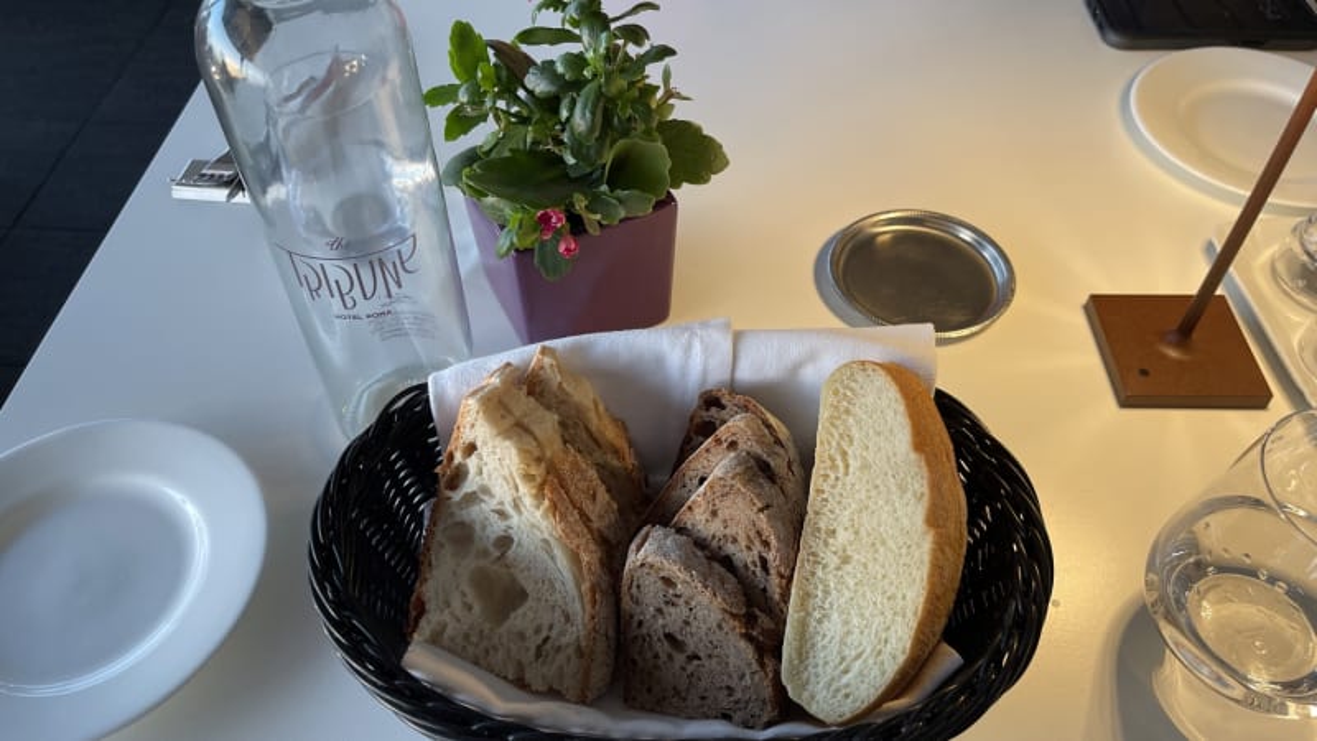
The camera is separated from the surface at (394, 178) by 58.6 centimetres.
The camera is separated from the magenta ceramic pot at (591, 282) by 58.8 centimetres.
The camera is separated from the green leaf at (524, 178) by 52.6 centimetres.
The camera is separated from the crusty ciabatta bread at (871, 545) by 48.9 centimetres.
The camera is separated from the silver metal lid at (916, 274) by 66.6 centimetres.
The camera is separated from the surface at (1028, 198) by 71.6 centimetres.
